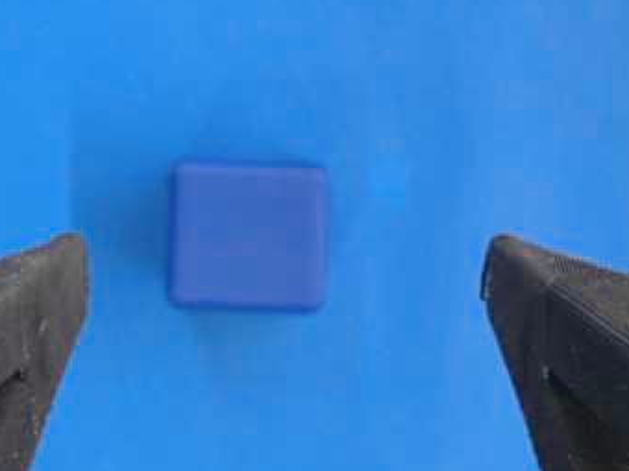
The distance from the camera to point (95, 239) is 33.3cm.
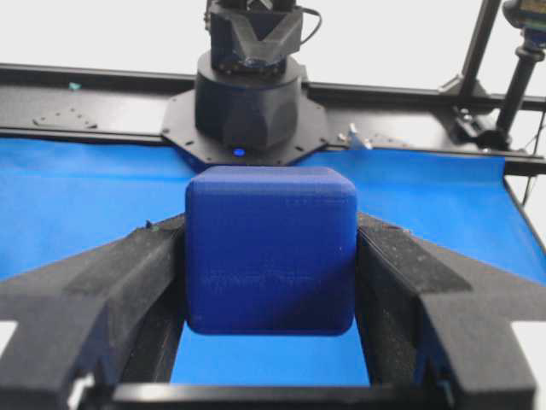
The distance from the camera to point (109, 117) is 68.4cm.
